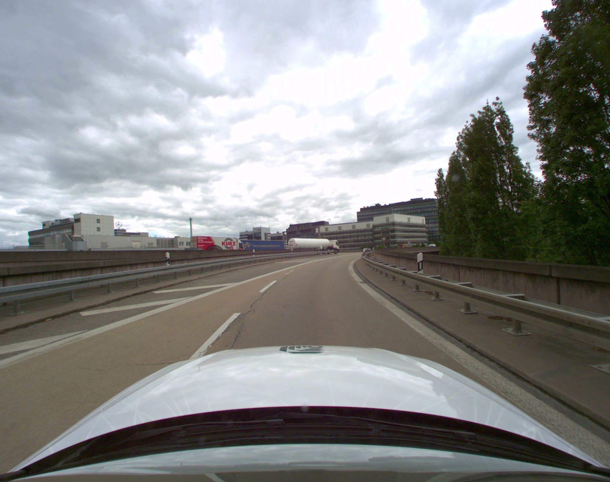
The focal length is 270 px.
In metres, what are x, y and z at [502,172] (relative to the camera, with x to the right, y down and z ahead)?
(15.35, -5.23, 21.29)

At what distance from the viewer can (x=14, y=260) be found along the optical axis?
22.2m

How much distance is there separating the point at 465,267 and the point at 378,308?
284 cm

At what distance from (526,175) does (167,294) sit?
915 inches

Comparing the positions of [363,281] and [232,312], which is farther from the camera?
[363,281]

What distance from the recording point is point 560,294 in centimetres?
464

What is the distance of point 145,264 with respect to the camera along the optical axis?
1173 cm

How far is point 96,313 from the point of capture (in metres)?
6.04

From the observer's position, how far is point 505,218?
756 inches

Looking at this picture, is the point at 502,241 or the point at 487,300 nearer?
the point at 487,300

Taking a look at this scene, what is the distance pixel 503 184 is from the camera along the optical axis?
65.3 ft

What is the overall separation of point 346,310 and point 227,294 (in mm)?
4009

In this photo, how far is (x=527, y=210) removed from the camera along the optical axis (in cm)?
1241

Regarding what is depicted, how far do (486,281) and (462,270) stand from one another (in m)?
0.97

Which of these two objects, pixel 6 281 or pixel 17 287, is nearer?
pixel 17 287

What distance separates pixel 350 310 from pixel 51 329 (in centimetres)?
607

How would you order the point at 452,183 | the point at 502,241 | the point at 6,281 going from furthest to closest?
the point at 452,183
the point at 502,241
the point at 6,281

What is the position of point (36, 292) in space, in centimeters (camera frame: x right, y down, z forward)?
(-604, 115, 579)

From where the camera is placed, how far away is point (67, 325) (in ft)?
16.8

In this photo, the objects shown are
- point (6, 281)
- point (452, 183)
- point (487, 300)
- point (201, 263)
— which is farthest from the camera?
point (452, 183)

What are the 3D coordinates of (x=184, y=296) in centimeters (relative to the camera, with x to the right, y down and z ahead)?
(-379, 171, 820)

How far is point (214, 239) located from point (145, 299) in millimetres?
38409

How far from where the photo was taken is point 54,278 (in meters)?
7.57
